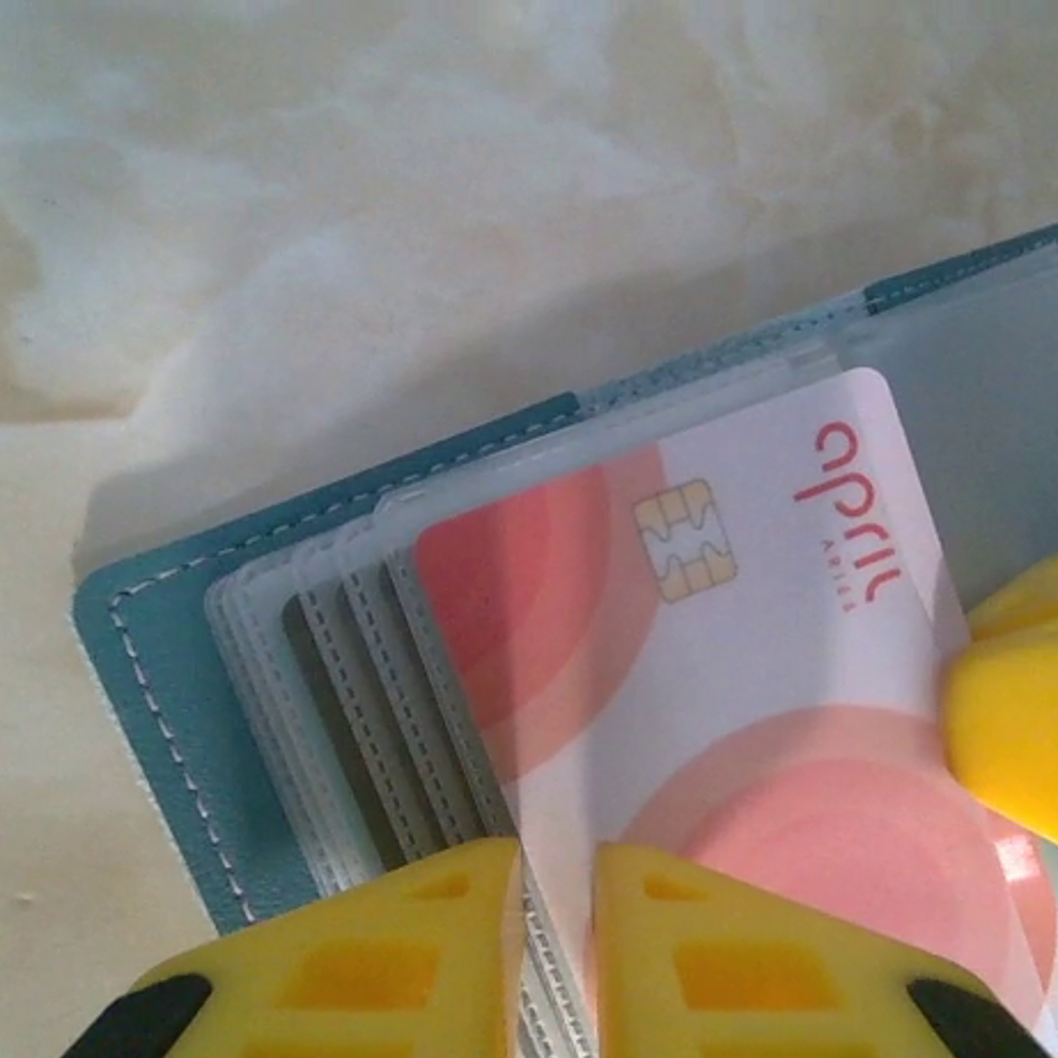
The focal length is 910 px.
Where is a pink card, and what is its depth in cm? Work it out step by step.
Location: (698, 632)
Endpoints: (532, 866), (937, 731)
Span in pixels = sqrt((937 - 532)^2 + (866 - 731)^2) = 427 px
Actual span ≈ 4.7 cm
Distance = focal length * actual span / span in pixels = 910 * 4.7 / 427 = 10.0 cm
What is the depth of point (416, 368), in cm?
10.8
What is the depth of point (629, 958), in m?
0.07
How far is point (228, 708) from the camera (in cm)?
9.1
